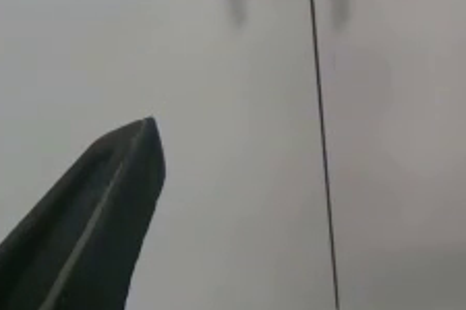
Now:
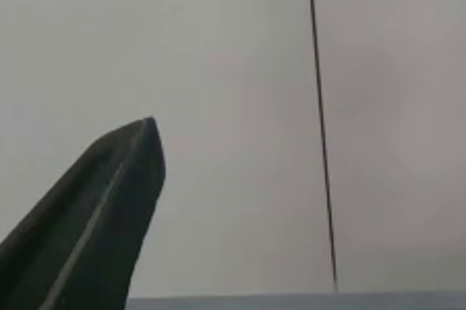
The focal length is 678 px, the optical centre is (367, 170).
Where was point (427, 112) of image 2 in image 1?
[425, 158]
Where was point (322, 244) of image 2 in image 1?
[324, 277]
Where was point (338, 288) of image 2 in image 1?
out of view
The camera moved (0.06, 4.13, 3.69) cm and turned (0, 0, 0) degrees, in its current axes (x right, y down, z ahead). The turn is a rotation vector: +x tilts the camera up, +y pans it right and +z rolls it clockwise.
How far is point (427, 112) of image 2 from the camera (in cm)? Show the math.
Match in image 1: (425, 158)
Lens distortion: small
Without the rotation = (425, 158) rotated by (0, 0, 0) degrees = (425, 158)
Shift in y = 158 − 112 = 46 px
Pixels from centre = 158 − 170 = -12 px
Depth = (focal length × move down − pixels from centre × move ahead) / shift = (678 × 4.13 − (-12) × 3.69) / 46 = (2800.14 − (-44.28)) / 46 = 2844.42 / 46 = 61.8 cm
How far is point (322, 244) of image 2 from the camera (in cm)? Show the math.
Match in image 1: (324, 277)
Lens distortion: small
Without the rotation = (324, 277) rotated by (0, 0, 0) degrees = (324, 277)
Shift in y = 277 − 244 = 33 px
Pixels from centre = 277 − 170 = 107 px
Depth = (focal length × move down − pixels from centre × move ahead) / shift = (678 × 4.13 − 107 × 3.69) / 33 = (2800.14 − 394.83) / 33 = 2405.31 / 33 = 72.9 cm
